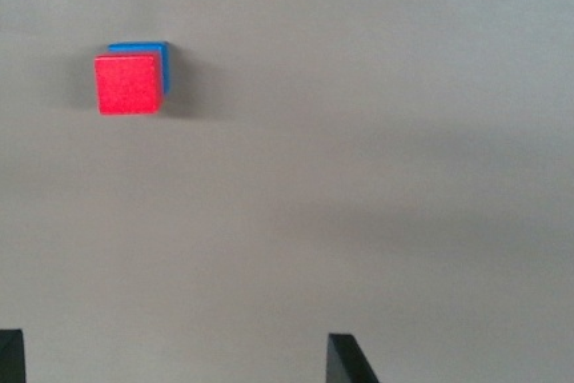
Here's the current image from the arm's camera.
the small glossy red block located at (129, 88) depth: 42.6 centimetres.
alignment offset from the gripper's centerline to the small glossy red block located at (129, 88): Left by 5.7 centimetres / up by 8.6 centimetres.
